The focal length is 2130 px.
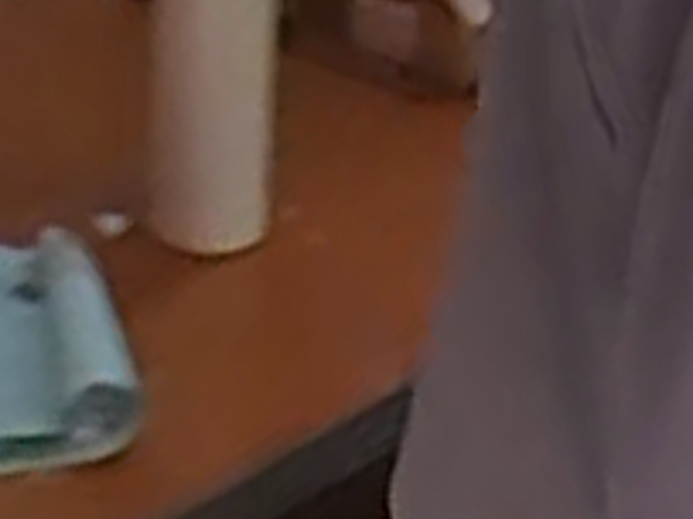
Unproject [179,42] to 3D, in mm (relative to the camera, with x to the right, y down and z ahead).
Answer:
(-96, -123, 1221)

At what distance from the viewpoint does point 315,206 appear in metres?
1.386

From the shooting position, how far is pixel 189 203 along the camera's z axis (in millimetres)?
1269

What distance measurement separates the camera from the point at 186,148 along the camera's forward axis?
1.251 m

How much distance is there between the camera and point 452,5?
1480 mm

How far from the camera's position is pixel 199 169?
4.121 ft

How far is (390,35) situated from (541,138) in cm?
122.0

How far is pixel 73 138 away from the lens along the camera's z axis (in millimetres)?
1646

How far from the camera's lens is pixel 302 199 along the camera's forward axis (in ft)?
4.523

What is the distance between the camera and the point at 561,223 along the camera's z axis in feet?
1.233

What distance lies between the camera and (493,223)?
1.299 ft

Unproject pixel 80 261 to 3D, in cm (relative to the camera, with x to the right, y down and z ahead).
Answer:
(-15.8, 0.1, 126.6)

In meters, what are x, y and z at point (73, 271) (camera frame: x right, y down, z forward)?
(-0.162, 0.007, 1.259)
